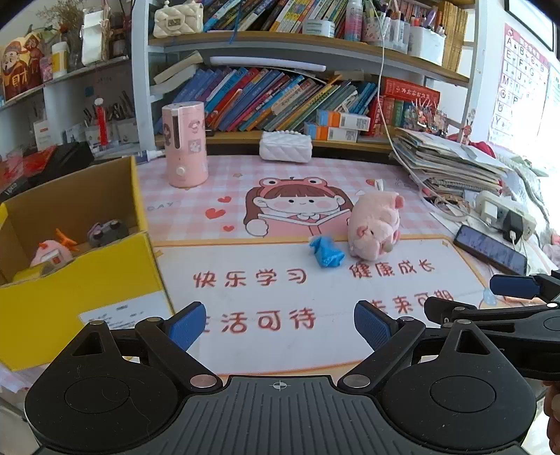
(1) Which of these is closer to the viewer: the pink plush pig at pixel (x=376, y=226) or the white quilted case at pixel (x=285, y=151)?
Solution: The pink plush pig.
(2) What is the distance between the camera and the small blue toy at pixel (x=326, y=254)? Measure in centimeters.
Solution: 31.8cm.
(3) From the camera's point of view, is the open yellow cardboard box at pixel (x=70, y=291) more than 8cm away? (yes/no)
Solution: Yes.
(4) I'm trying to tell which is farther from the camera, the pink cylinder at pixel (x=186, y=154) or the surface at (x=383, y=100).
Solution: The surface at (x=383, y=100).
(5) What's the distance from my viewpoint to the surface at (x=155, y=84)? Measure in centimeters.
Solution: 54.9cm.
(6) How far off is the surface at (x=89, y=236) from whoever took this picture? Measure in centimeters.
Solution: 29.1cm.
(7) Check whether the surface at (x=271, y=33) lies at a greater depth than the surface at (x=381, y=250). (yes/no)
Solution: Yes.
